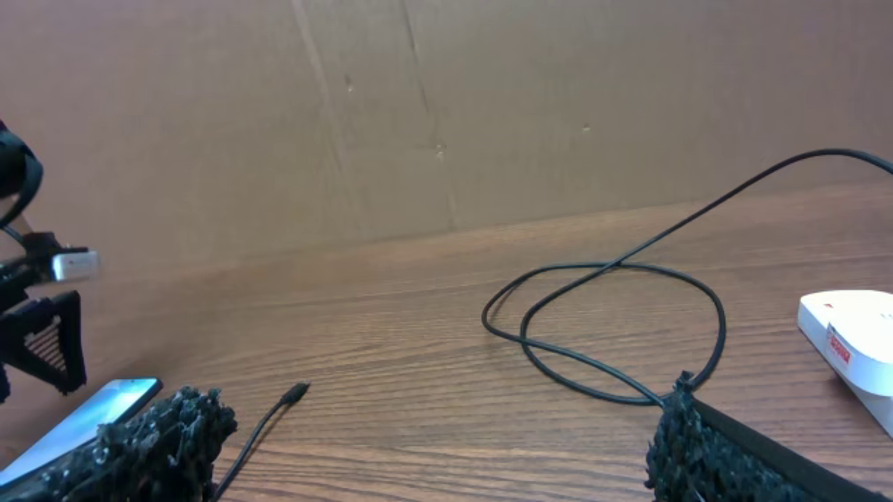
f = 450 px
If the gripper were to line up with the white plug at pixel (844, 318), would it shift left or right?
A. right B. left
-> A
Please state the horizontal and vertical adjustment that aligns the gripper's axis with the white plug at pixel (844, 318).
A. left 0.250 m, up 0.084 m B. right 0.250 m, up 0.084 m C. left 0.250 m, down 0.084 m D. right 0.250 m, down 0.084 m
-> D
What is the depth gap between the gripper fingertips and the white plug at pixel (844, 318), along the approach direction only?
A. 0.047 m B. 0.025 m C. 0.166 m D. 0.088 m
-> C
